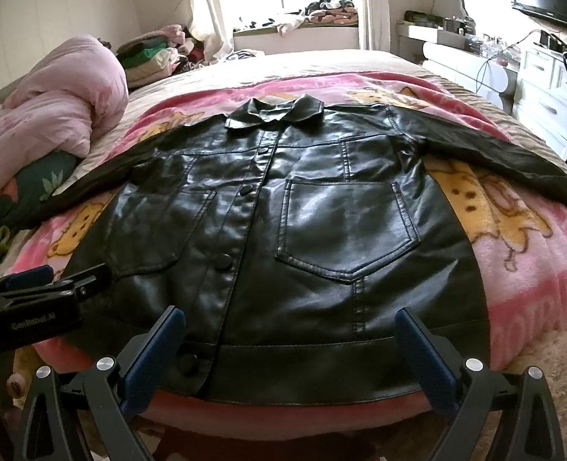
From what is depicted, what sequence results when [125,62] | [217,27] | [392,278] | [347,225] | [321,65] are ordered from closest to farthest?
1. [392,278]
2. [347,225]
3. [321,65]
4. [125,62]
5. [217,27]

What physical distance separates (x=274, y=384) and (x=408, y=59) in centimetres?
313.1

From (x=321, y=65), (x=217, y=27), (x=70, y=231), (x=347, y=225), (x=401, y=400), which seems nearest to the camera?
(x=401, y=400)

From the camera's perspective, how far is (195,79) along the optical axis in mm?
1227

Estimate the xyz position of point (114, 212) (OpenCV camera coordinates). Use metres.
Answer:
(-0.241, -0.027, 0.309)

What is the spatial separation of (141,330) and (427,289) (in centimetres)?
22.9

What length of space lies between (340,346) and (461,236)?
5.64 inches

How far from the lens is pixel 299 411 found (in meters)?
0.14

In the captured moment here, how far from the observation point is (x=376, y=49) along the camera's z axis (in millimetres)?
2105

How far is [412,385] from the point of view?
119 mm

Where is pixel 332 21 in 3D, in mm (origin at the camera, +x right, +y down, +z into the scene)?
(512, -2265, 2041)

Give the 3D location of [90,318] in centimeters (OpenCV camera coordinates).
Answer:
(-19.3, 8.5, 19.0)

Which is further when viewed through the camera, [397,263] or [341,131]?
[341,131]

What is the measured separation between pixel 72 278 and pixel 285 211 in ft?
0.67

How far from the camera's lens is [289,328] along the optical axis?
16.8 cm

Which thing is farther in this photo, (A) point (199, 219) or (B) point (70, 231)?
(B) point (70, 231)

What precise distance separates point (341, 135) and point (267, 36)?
2691mm

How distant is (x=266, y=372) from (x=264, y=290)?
0.07 m

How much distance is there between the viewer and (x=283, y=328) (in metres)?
0.17

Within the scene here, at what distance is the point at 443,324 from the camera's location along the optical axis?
141 millimetres

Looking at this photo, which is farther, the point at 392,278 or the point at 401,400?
the point at 392,278

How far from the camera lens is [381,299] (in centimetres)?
16.9

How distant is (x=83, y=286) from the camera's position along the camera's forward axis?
4.47 inches
